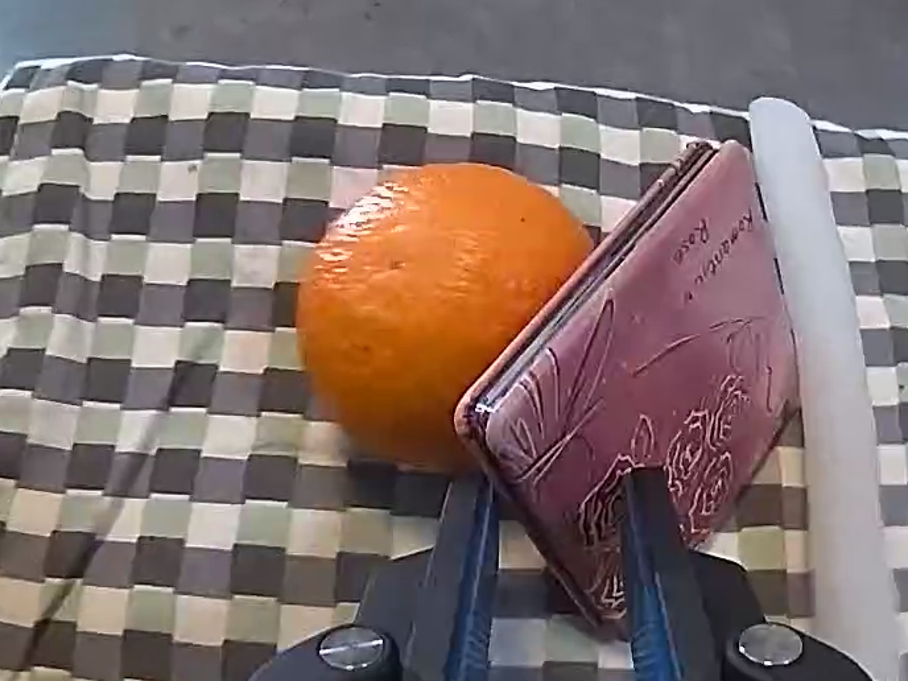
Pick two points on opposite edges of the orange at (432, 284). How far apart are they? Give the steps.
Real size ≈ 5.4 cm
Edges: (348, 436), (497, 168)
Size in pixels = √((497 − 348)² + (436 − 168)²) = 307 px
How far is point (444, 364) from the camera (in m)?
0.127
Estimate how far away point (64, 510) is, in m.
0.137
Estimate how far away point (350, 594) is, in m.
0.143
